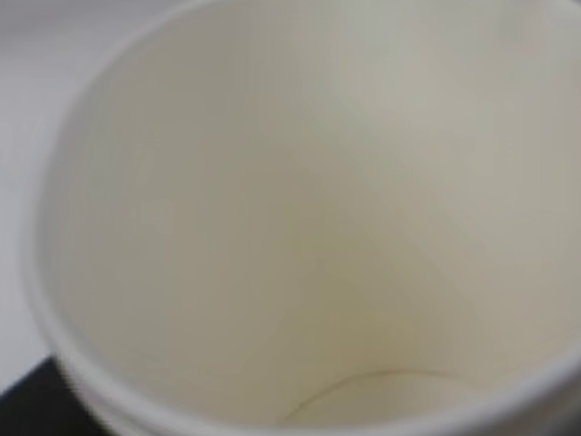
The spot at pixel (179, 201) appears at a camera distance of five inches.
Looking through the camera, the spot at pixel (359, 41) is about five inches away.
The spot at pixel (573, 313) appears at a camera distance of five inches.
